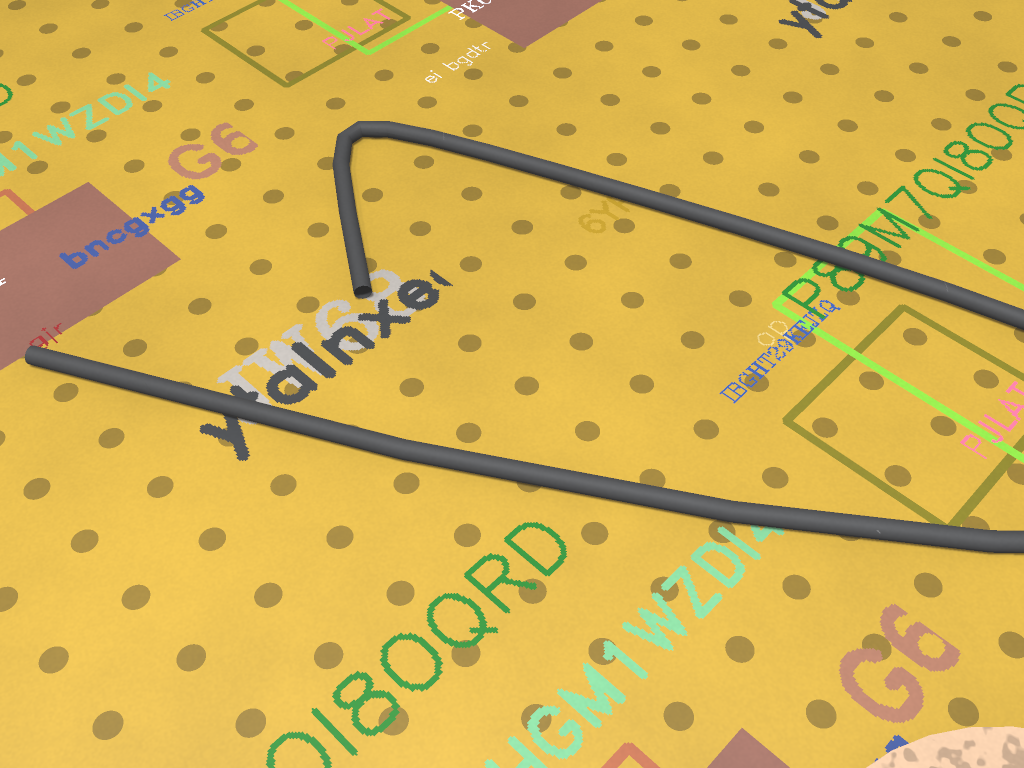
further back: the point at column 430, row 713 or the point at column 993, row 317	point at column 993, row 317
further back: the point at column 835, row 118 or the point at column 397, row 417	point at column 835, row 118
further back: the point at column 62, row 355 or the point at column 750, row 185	point at column 750, row 185
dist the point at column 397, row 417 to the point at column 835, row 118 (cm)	15.3
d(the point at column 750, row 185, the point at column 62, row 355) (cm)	17.3
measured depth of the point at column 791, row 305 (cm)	26.5
